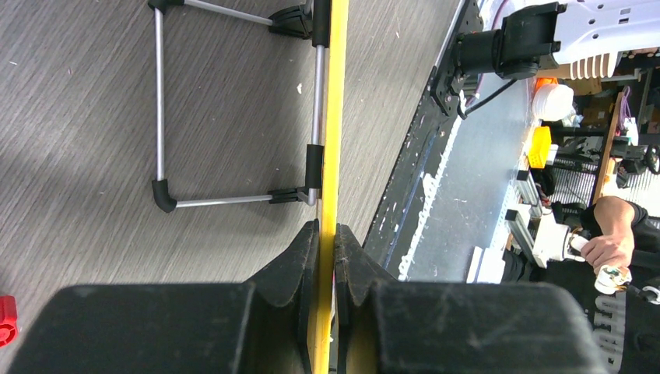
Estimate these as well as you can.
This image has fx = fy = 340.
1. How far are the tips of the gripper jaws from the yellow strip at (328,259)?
5.0 centimetres
